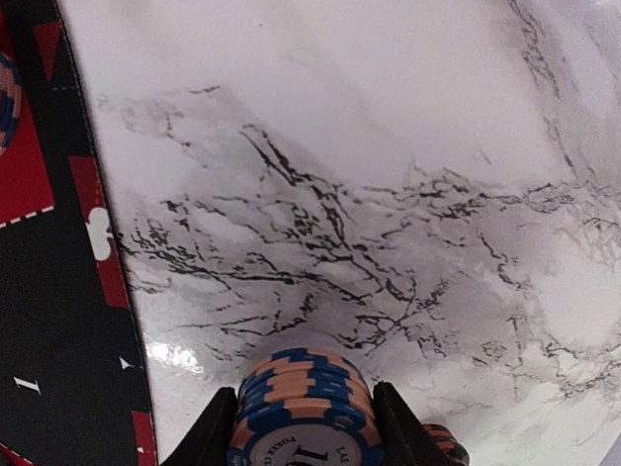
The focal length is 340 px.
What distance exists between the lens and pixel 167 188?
0.289 feet

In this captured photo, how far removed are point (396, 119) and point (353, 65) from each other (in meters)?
0.019

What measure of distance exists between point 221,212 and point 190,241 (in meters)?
0.012

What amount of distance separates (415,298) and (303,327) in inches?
1.44

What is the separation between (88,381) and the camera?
9.4cm

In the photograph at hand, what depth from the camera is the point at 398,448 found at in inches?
2.65

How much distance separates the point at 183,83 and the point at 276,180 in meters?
0.038

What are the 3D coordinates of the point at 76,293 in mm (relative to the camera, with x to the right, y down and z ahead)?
(-72, 19, 88)

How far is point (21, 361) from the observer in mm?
90

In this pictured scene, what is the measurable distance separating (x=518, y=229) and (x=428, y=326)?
0.046 meters

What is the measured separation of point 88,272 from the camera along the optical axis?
0.087 m

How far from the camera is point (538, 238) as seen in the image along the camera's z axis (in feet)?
0.349

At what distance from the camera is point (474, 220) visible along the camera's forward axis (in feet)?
0.332

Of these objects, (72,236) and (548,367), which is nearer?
(72,236)

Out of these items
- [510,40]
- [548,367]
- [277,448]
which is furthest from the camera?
[548,367]

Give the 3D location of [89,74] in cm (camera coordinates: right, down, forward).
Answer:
(-6.4, -4.6, 7.8)

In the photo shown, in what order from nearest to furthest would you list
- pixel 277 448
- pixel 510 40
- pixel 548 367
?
pixel 277 448 < pixel 510 40 < pixel 548 367

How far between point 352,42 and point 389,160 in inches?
1.41

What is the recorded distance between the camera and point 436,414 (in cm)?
11.7

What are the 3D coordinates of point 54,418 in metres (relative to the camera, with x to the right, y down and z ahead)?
(-0.101, 0.075, 0.096)

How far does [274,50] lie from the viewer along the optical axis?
0.276ft

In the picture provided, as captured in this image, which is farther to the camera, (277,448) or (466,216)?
(466,216)

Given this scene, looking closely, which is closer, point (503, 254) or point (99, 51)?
point (99, 51)
